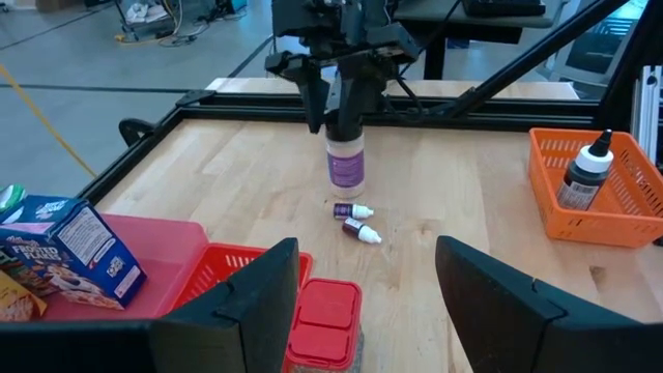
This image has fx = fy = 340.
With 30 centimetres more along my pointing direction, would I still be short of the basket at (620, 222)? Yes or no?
No
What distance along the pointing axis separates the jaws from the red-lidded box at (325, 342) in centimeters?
8.3 centimetres
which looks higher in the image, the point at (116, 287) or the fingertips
The fingertips
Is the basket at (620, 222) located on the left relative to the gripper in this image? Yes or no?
No
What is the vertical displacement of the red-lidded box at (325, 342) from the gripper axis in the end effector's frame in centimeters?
Down by 12.1 centimetres
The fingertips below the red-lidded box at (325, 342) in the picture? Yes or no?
No
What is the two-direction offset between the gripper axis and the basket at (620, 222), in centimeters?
Right by 27.0 centimetres and down by 8.6 centimetres
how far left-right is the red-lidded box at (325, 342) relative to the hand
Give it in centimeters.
Left by 1.6 centimetres
